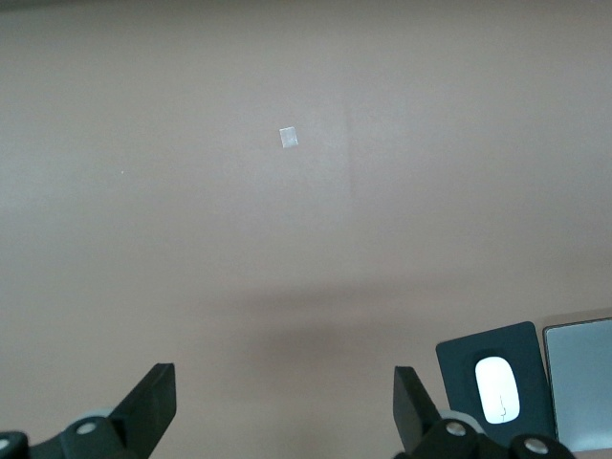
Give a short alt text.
Robot gripper over a mostly empty surface with a mouse
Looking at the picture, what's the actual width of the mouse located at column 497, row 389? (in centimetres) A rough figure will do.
My estimate is 6 cm.
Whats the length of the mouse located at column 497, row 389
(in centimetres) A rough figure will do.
About 11 cm.
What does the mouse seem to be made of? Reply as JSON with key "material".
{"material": "plastic"}
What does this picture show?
A mostly bare beige surface with a small pale square on it, a white computer mouse on a dark pad beside a flat grey object at the lower right, and black gripper parts along the bottom edge.
